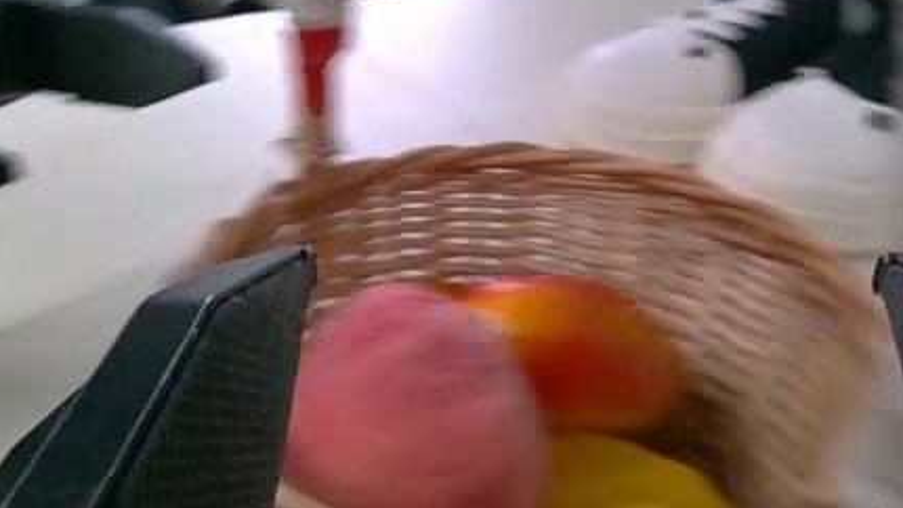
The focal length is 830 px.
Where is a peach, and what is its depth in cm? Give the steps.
Location: (599, 357)
Endpoints: (541, 277), (642, 427)
Size in pixels = √((642 − 541)² + (427 − 277)²) = 181 px
Real size ≈ 5.3 cm
Distance from the camera = focal length × real size / size in pixels = 830 × 5.3 / 181 = 24.3 cm
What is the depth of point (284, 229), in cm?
24.5
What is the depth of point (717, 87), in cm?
47.7
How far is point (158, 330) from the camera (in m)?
0.071
